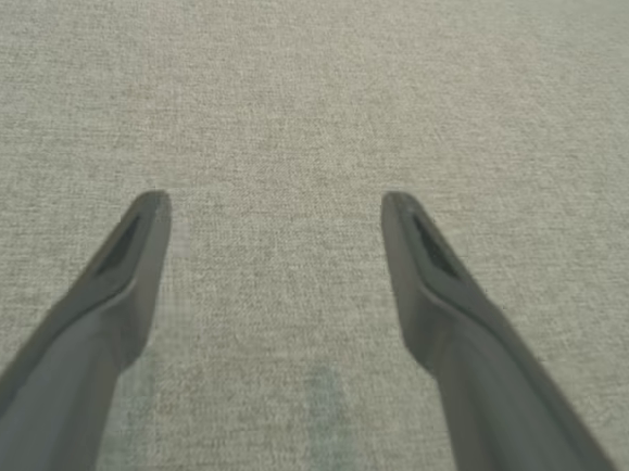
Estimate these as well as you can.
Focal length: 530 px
Could you estimate how far pixel (163, 29) is from the camera? I need it in cm.
Answer: 21.0 cm
Find the real distance, not the image one, between pixel (317, 390) and pixel (172, 465). I need it in cm.
Answer: 3.8 cm
Find which of pixel (317, 390) and pixel (287, 49) lies farther from the camera.
Answer: pixel (287, 49)
